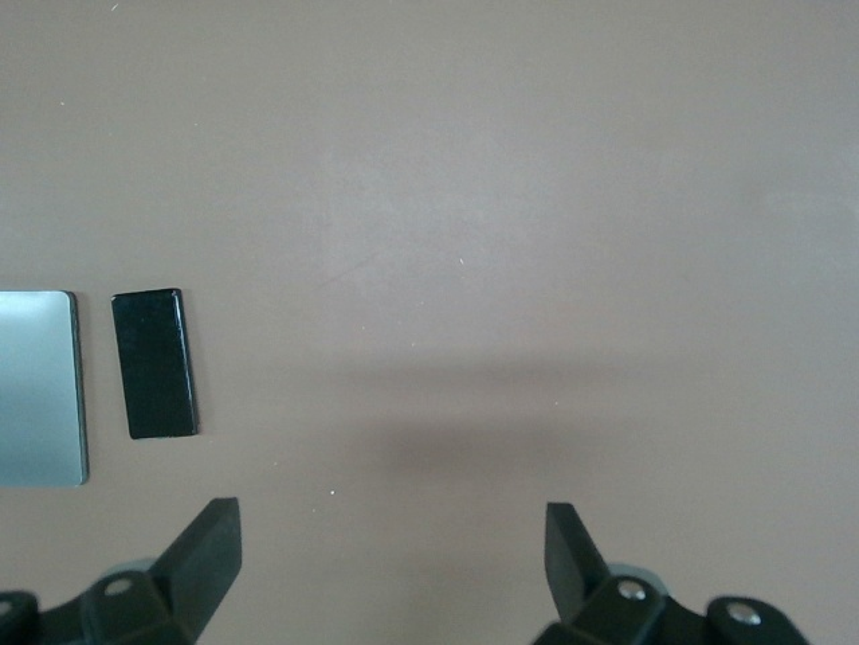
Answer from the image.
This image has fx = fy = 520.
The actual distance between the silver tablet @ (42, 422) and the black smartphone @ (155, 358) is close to 14.6 centimeters.
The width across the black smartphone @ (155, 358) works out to 7.5 centimeters.
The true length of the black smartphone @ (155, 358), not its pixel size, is 15.3 centimeters.
